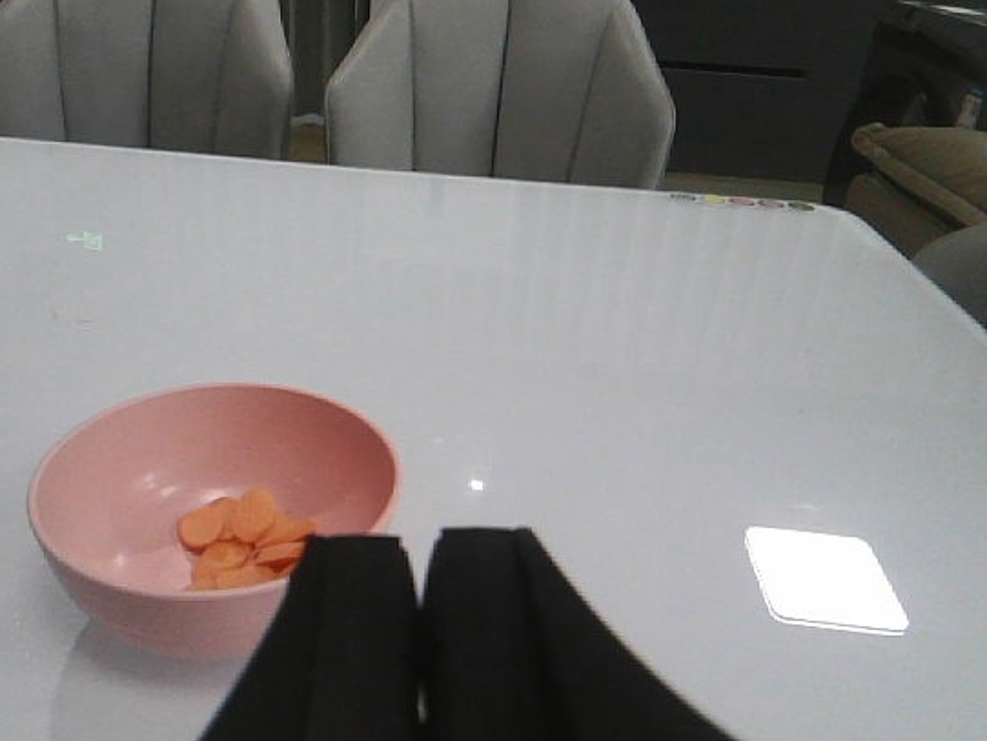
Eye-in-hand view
Which way should I jog the tool to line it up with the pink bowl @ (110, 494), left or right?
=> left
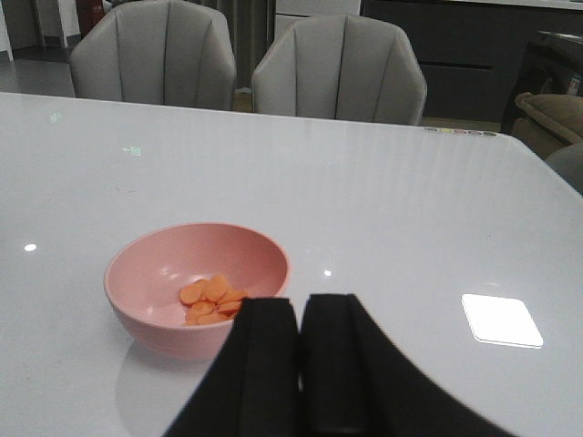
Which way should I jog the tool to line it up with the pink bowl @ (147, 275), left or right?
=> left
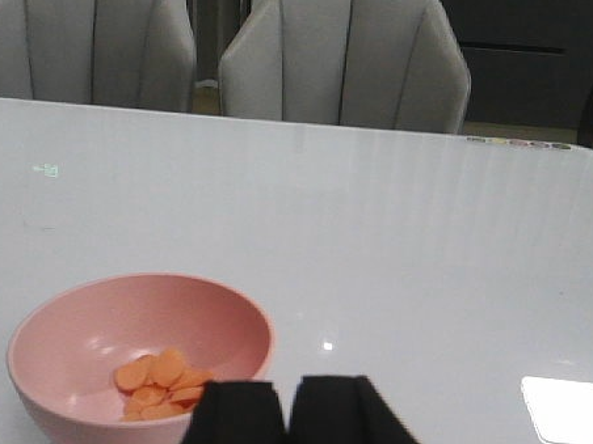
Which way should I jog the tool to line it up with the pink bowl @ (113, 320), left or right?
=> left
